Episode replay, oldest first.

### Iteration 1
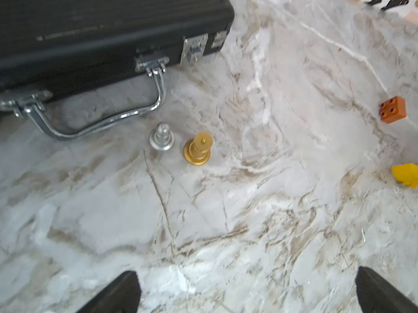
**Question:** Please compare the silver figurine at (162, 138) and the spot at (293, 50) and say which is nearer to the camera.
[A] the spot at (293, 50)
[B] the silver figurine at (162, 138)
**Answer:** [B]

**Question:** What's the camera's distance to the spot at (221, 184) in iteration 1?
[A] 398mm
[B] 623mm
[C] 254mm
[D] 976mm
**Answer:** [C]


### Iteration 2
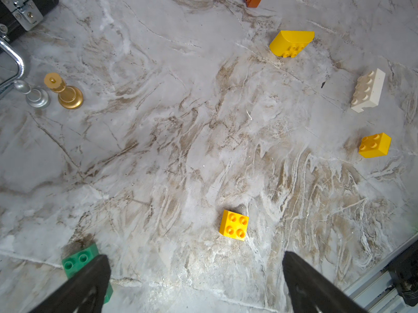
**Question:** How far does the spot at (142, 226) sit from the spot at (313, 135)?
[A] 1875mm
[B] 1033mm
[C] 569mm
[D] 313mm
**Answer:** [D]

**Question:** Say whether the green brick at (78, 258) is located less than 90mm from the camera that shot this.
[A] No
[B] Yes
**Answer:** [A]

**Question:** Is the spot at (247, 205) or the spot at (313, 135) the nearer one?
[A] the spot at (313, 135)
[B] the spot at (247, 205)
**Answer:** [B]


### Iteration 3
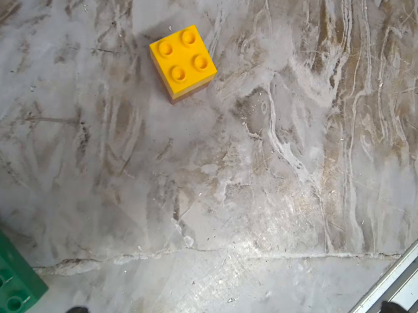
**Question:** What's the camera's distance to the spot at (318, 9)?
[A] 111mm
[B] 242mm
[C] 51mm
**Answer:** [B]

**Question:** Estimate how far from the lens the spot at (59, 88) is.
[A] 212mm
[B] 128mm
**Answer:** [A]


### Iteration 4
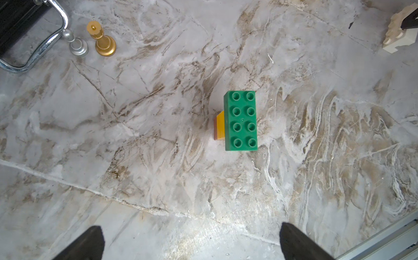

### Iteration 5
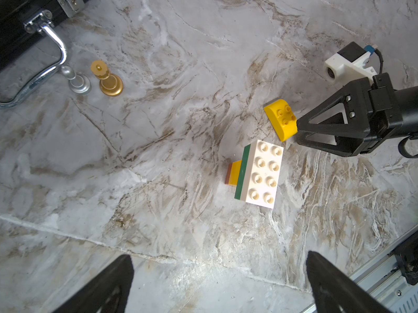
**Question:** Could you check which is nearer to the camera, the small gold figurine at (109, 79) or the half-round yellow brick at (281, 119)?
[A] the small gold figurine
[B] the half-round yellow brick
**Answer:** [A]

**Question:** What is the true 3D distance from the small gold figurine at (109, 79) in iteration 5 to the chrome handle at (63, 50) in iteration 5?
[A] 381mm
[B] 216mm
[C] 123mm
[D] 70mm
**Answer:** [D]


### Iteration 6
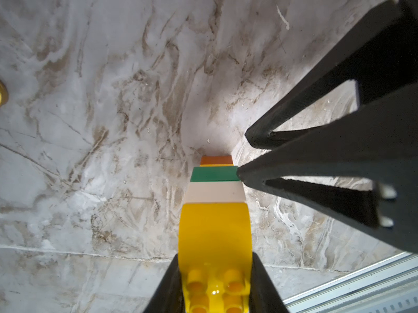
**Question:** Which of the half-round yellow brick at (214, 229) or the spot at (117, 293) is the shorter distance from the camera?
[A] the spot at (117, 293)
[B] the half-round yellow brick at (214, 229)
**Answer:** [B]

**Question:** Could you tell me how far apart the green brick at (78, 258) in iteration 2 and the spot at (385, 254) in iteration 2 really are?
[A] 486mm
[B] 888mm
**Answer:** [A]

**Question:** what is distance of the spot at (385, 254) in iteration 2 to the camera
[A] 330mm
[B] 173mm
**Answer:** [A]

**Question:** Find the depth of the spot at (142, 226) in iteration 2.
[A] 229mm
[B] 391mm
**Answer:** [A]

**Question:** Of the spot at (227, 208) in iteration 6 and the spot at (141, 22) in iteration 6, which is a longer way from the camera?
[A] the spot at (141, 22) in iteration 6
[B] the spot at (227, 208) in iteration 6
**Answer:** [A]

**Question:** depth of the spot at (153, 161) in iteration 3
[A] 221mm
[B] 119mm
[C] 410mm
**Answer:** [A]

